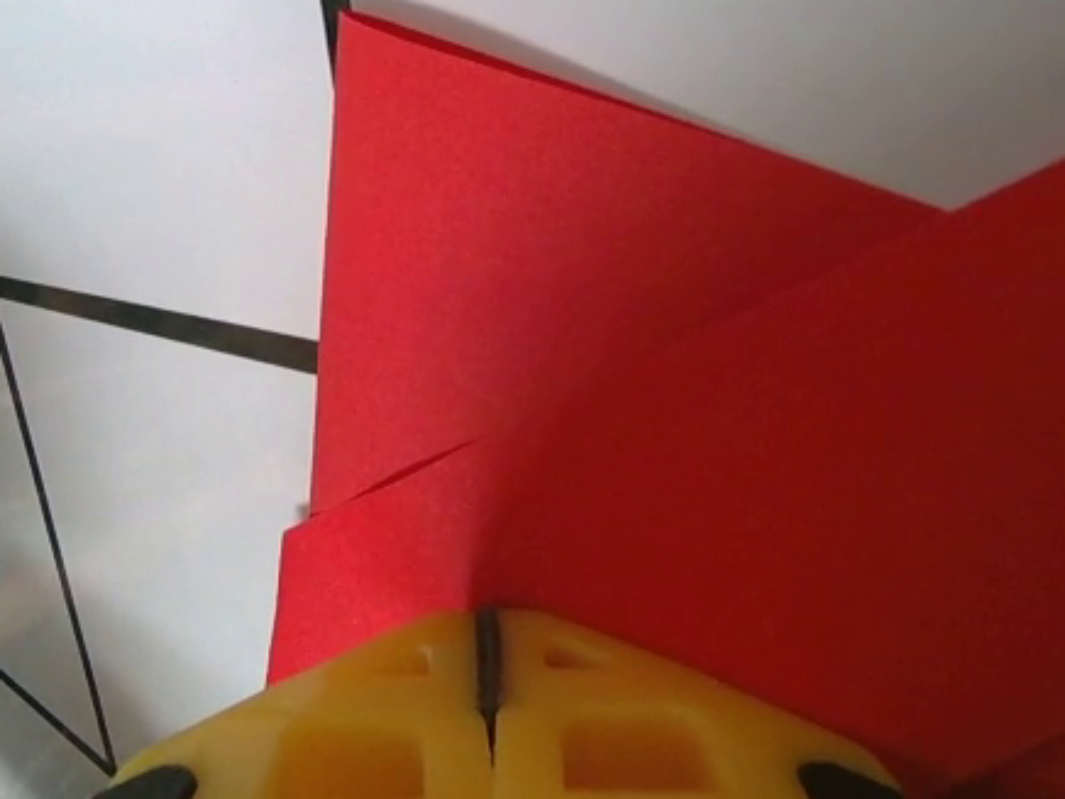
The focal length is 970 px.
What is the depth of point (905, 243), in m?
0.058
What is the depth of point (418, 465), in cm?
9.5
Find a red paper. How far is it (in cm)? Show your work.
Location: (931, 502)
Endpoints: (738, 316), (953, 782)
Apparent size = sqrt((953 - 738)**2 + (782 - 316)**2) = 513 px
True size ~ 3.5 cm
Depth = focal length * true size / apparent size = 970 * 3.5 / 513 = 6.6 cm
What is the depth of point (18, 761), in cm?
23.8
